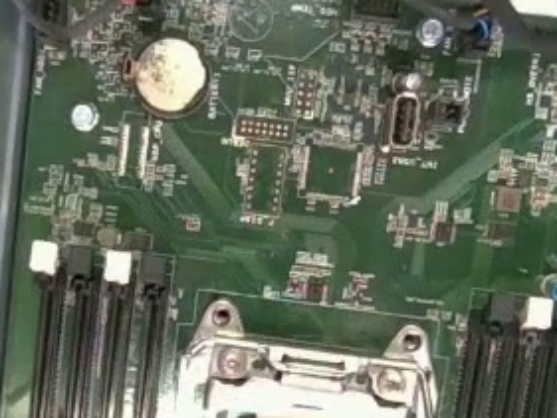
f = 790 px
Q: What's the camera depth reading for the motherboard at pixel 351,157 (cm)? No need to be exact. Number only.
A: 23
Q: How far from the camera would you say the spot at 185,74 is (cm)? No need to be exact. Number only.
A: 23
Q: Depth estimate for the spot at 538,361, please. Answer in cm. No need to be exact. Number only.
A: 23
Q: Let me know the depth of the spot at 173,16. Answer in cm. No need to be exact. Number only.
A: 23
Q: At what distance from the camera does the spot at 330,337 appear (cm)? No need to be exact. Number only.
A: 23
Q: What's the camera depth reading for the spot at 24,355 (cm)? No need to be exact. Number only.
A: 23
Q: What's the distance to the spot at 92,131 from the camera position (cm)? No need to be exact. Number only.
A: 23
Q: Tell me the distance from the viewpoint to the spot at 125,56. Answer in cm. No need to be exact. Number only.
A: 23
